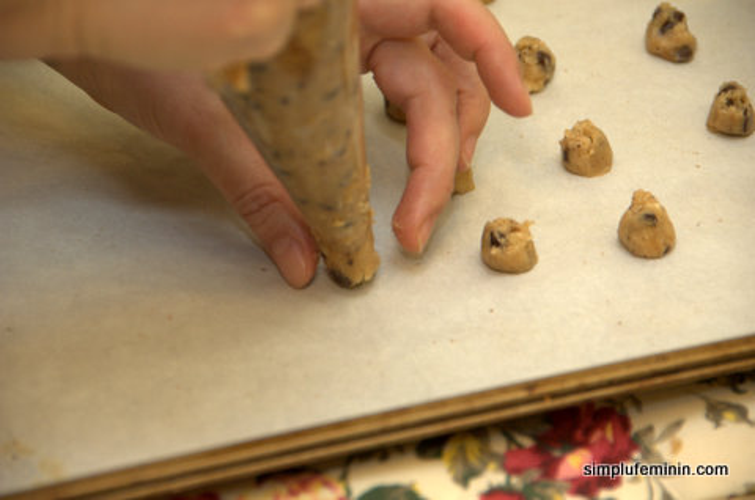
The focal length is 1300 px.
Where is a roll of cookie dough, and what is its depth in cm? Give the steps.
Location: (647, 227)
Opposite edges: (636, 191), (655, 257)
Apparent size = sqrt((655 - 636)^2 + (257 - 191)^2) = 69 px
Real size: about 2.5 cm
Depth = focal length * real size / apparent size = 1300 * 2.5 / 69 = 47.1 cm
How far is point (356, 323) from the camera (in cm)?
45.9
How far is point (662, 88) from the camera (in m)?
0.555
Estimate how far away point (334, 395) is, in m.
0.436
